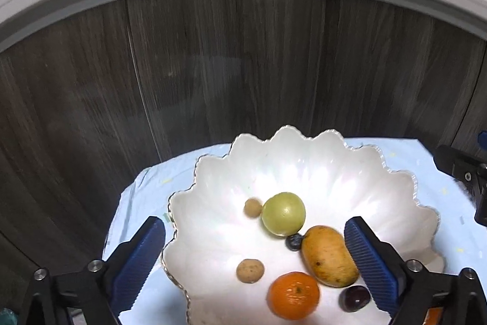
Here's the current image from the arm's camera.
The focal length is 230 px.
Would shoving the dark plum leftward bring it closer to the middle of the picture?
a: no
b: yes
b

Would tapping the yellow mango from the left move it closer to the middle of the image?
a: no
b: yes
a

